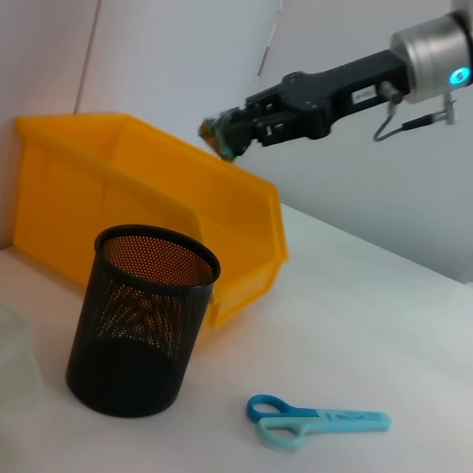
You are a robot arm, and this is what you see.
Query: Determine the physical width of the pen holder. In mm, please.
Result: 73 millimetres
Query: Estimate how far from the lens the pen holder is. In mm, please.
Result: 432 millimetres
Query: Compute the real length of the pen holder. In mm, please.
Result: 128 millimetres
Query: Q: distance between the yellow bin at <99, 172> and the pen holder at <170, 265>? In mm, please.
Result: 98 millimetres
